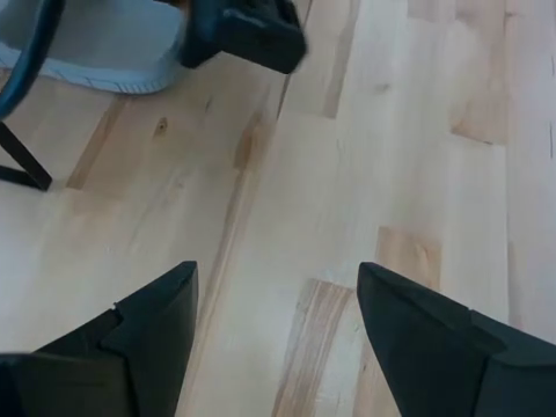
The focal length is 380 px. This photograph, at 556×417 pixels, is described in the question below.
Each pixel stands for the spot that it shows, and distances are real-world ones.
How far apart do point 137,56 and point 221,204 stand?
0.134 metres

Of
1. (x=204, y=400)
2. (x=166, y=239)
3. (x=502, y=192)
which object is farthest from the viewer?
(x=502, y=192)

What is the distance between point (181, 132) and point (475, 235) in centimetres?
22.1

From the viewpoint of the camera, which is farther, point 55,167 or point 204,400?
point 55,167

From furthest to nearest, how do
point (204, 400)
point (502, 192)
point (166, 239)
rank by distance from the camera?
point (502, 192)
point (166, 239)
point (204, 400)

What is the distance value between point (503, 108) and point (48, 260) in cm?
36.2

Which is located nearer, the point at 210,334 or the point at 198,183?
the point at 210,334

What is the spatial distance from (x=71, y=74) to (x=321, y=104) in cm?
19.6

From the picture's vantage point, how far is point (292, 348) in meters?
0.221

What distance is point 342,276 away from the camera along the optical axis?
244mm

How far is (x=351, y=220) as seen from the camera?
0.262m

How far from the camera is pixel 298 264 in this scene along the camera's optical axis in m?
0.244

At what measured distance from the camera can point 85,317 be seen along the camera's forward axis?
0.213 metres

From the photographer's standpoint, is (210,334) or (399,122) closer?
(210,334)

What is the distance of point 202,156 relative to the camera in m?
0.270

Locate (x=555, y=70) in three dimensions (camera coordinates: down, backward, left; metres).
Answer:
(-0.120, -0.347, -0.240)

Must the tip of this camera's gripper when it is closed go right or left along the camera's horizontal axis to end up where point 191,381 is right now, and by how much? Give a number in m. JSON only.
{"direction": "left", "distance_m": 0.049}

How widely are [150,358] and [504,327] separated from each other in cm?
6.5

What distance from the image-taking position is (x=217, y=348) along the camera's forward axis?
0.216 metres

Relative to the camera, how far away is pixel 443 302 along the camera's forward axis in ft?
0.265

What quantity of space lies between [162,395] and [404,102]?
298 mm

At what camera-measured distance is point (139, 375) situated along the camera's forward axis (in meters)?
0.061

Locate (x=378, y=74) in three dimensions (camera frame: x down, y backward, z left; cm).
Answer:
(-11.3, -32.5, -8.4)

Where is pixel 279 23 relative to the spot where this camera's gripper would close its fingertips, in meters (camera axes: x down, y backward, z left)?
(-0.103, -0.060, 0.000)

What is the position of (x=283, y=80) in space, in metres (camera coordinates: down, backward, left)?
(-0.105, -0.311, -0.004)

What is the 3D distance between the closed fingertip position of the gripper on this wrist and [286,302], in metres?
0.128

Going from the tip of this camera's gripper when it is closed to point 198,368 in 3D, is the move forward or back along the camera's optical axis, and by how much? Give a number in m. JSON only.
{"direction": "forward", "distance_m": 0.100}
